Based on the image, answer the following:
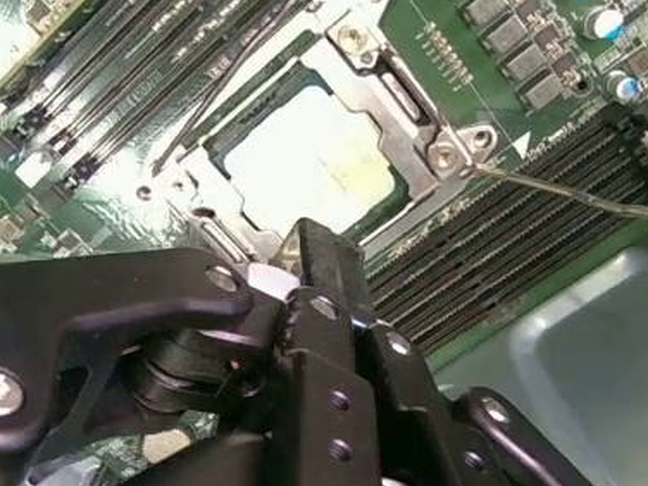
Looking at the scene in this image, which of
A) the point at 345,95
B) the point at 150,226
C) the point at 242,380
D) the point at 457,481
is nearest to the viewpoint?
the point at 457,481

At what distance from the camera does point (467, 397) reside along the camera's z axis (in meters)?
0.122

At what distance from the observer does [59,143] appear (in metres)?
0.213

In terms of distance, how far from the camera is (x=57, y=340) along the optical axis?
78mm

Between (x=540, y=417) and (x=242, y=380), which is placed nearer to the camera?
(x=242, y=380)

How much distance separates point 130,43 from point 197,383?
0.133m

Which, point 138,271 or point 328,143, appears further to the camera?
point 328,143

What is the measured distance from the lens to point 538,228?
0.236 metres

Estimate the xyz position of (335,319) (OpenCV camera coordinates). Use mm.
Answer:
(2, 14, 123)

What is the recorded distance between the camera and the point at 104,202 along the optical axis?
22.8 centimetres

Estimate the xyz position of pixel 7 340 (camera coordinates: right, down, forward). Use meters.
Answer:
(-0.036, 0.011, 0.074)

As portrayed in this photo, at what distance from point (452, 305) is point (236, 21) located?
12.0 centimetres

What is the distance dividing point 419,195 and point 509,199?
0.100ft

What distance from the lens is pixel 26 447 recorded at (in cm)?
6.5

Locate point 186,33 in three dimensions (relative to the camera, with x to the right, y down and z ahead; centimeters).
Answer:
(-4.1, -6.2, 20.6)

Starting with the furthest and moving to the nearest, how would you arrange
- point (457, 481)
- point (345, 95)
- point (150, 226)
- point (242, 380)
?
point (150, 226) > point (345, 95) > point (242, 380) > point (457, 481)

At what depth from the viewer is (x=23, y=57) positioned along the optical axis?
0.206 meters

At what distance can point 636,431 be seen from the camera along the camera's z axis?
18.8 centimetres

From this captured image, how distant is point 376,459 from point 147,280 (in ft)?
0.138

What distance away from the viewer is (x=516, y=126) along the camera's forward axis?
22.4 centimetres

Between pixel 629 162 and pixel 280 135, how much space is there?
0.113m

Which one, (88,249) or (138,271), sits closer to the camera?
(138,271)

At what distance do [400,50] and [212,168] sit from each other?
0.068 metres
